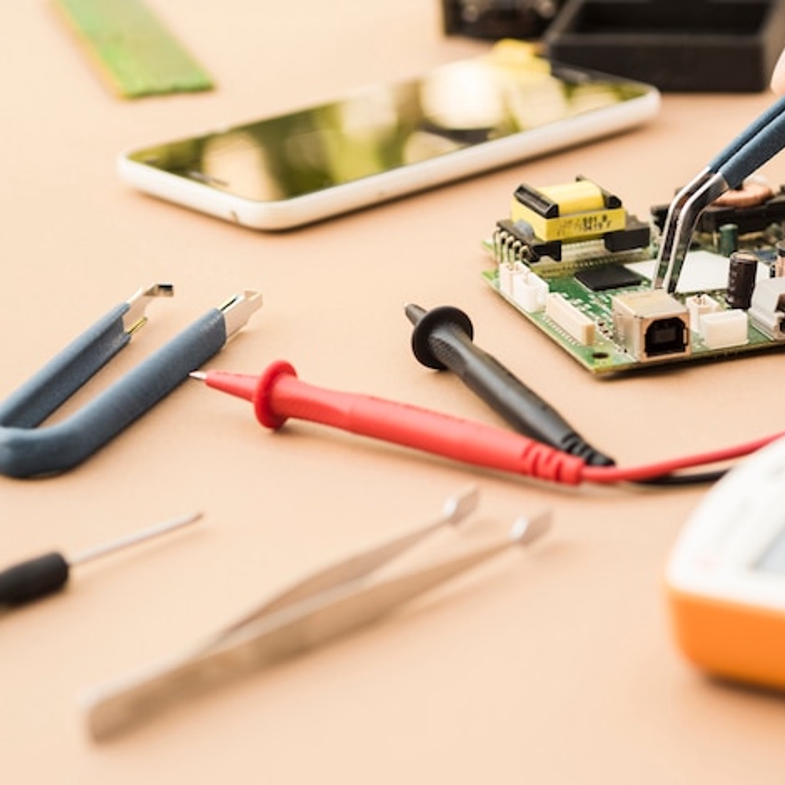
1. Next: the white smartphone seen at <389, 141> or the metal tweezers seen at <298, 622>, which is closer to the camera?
The closer one is the metal tweezers.
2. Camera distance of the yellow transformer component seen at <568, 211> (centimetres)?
Roughly 45.7 cm.
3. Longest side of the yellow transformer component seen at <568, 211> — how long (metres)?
I make the yellow transformer component seen at <568, 211> about 0.024 m.
